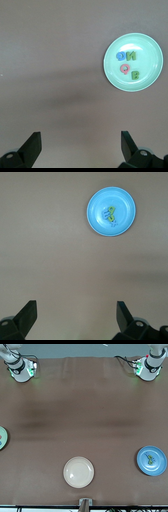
Prompt: Specify the displacement of the fingertips to the pale mint green plate located at (150, 57), resolved along the gripper's left-right, up-down and forward-back axes. Tell me briefly.
Response: Move the gripper 0.222 m right, 0.116 m up and 0.315 m forward.

